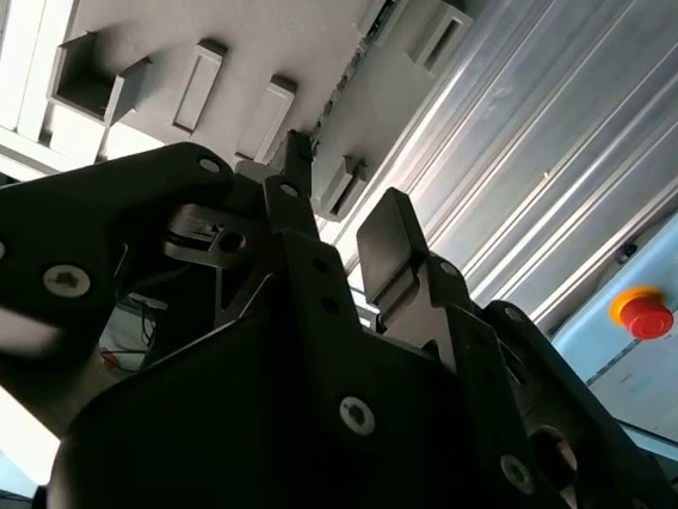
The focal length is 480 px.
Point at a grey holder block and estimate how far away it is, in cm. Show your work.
Location: (100, 97)
Endpoints: (55, 59), (137, 97)
Apparent size = sqrt((137 - 55)**2 + (97 - 59)**2) = 90 px
Physical size ~ 5.0 cm
Distance = focal length * physical size / apparent size = 480 * 5.0 / 90 = 26.7 cm
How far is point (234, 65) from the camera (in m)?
0.288
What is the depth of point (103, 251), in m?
0.076
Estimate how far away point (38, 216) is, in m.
0.076
